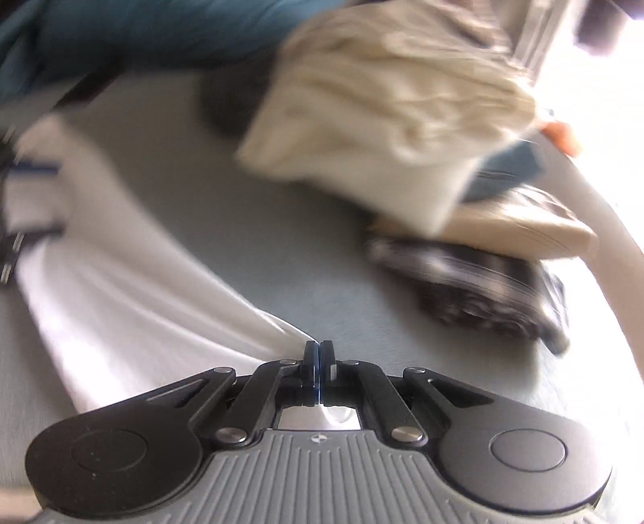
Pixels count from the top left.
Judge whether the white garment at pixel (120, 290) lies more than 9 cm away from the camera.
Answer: Yes.
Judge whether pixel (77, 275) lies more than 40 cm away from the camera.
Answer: No.
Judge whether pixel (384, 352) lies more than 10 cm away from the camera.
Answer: Yes.
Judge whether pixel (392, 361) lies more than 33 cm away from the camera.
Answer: No.
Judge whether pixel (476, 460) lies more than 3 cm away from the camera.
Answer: Yes.
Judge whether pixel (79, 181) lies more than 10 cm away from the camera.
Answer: Yes.
